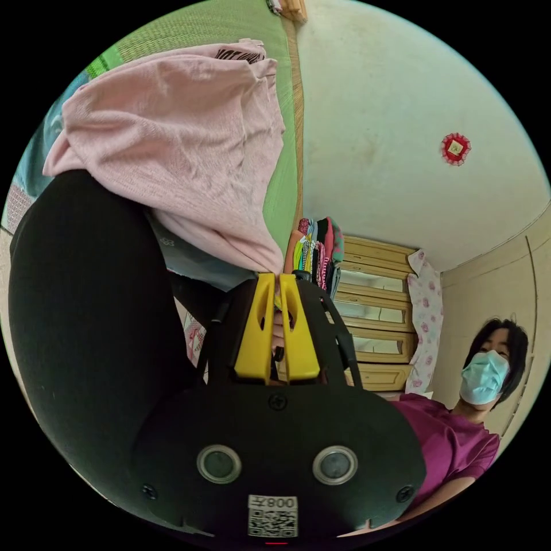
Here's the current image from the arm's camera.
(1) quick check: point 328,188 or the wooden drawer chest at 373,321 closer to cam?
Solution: point 328,188
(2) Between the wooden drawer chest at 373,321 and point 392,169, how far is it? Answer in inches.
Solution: 80.1
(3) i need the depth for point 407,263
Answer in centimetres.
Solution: 222.3
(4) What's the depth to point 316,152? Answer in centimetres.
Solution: 124.3
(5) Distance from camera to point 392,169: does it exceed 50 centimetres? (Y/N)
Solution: Y
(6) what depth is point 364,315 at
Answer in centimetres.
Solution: 220.8
